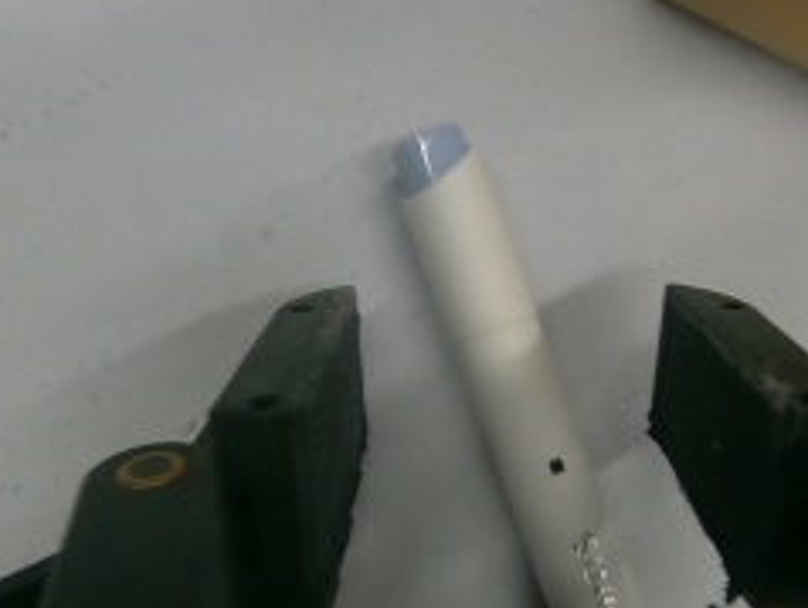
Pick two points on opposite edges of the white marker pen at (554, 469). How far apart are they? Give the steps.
Actual size ~ 1.2 cm
Endpoints: (502, 489), (585, 458)
Size in the image = sqrt((585 - 502)**2 + (489 - 458)**2) = 89 px
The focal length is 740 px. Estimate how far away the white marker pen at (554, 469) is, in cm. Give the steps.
Depth = focal length * actual size / size in the image = 740 * 1.2 / 89 = 10.0 cm
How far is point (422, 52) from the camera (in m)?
0.11
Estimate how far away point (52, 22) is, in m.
0.10
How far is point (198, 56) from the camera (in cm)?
10.3
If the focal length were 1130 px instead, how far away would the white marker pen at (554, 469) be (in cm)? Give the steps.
Depth = focal length * actual size / size in the image = 1130 * 1.2 / 89 = 15.2 cm
